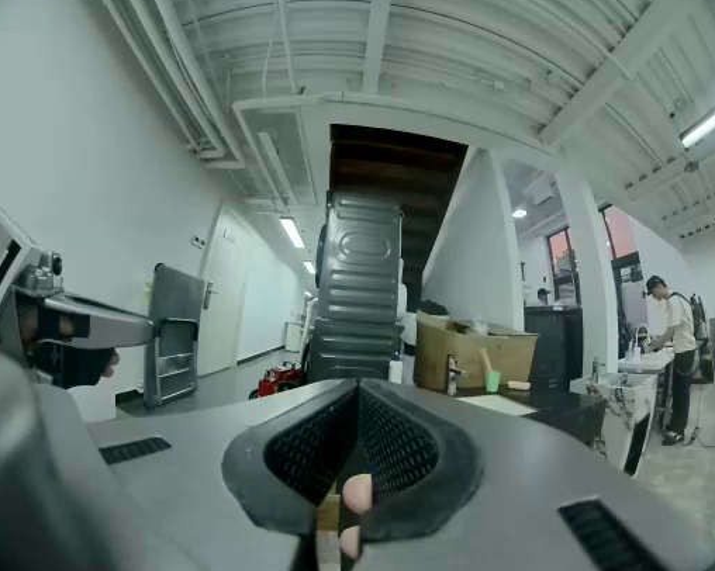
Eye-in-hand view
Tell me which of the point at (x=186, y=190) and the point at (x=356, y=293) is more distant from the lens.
point at (x=186, y=190)

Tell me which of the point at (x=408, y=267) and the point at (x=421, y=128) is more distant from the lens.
point at (x=408, y=267)

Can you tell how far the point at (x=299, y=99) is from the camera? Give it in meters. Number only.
1.19

